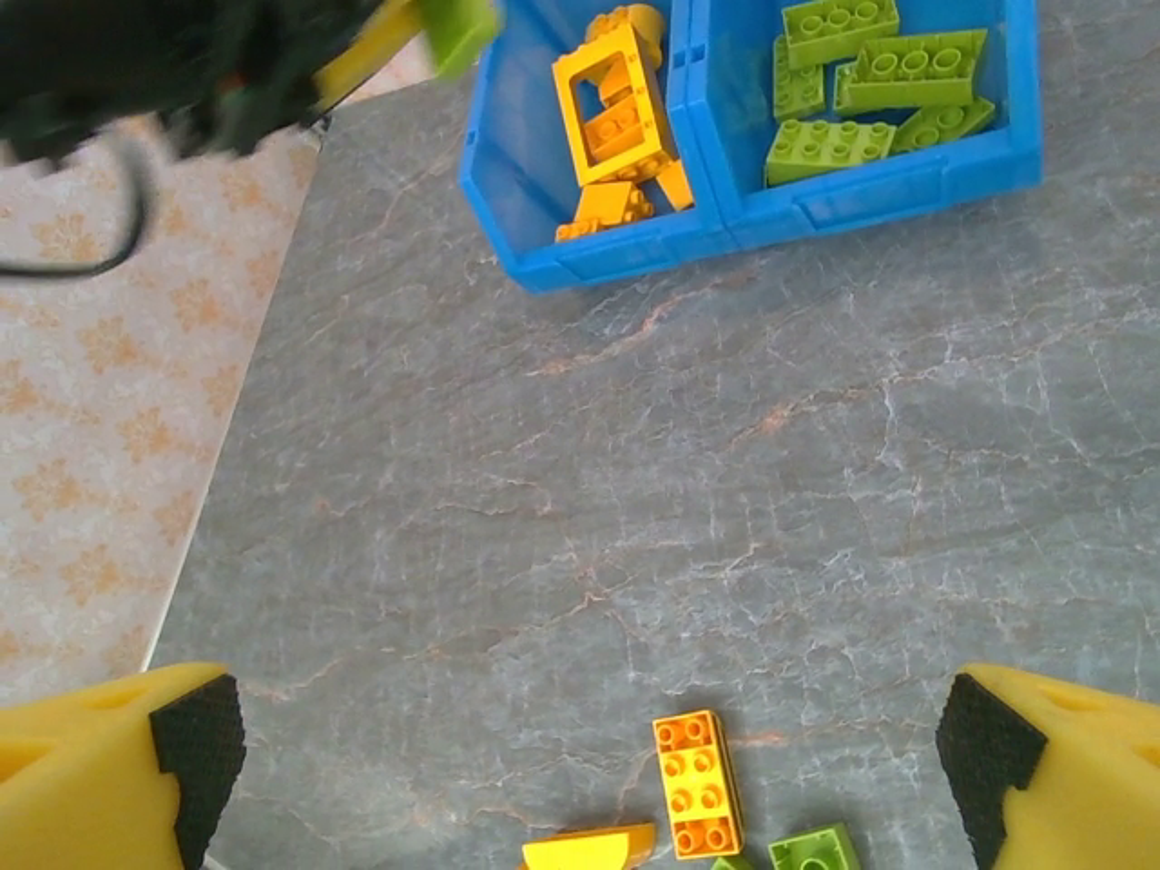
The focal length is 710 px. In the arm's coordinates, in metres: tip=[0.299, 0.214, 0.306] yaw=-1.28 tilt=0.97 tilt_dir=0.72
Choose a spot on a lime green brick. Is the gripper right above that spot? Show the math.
Lime green brick: at (811, 149)
Going straight down, the gripper lands at: (923, 712)
Offset right in the image ≈ 0.000 m
Offset up in the image ≈ 0.290 m
Image right, in the arm's axes = (cos(yaw), sin(yaw)) = (cos(-1.28), sin(-1.28)) = (0.287, -0.958)
Image up, in the arm's axes = (-sin(yaw), cos(yaw)) = (0.958, 0.287)
Move = offset right * image right + offset up * image up = 0.000 * (0.287, -0.958) + 0.290 * (0.958, 0.287) = (0.278, 0.083) m
Goal = tip + move = (0.299, 0.214) + (0.278, 0.083) = (0.577, 0.297) m
Distance to move = sqrt(0.278^2 + 0.083^2) = 0.290 m
Lined up (within 0.02 m)? 0.290 >= 0.02, so no
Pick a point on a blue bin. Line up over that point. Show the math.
Blue bin: at (517, 176)
Going straight down, the gripper lands at: (923, 712)
Offset right in the image ≈ -0.182 m
Offset up in the image ≈ 0.335 m
Image right, in the arm's axes = (cos(yaw), sin(yaw)) = (cos(-1.28), sin(-1.28)) = (0.287, -0.958)
Image up, in the arm's axes = (-sin(yaw), cos(yaw)) = (0.958, 0.287)
Move = offset right * image right + offset up * image up = -0.182 * (0.287, -0.958) + 0.335 * (0.958, 0.287) = (0.269, 0.271) m
Goal = tip + move = (0.299, 0.214) + (0.269, 0.271) = (0.568, 0.485) m
Distance to move = sqrt(0.269^2 + 0.271^2) = 0.382 m
Lined up to begin with (within 0.02 m)? 0.382 >= 0.02, so no
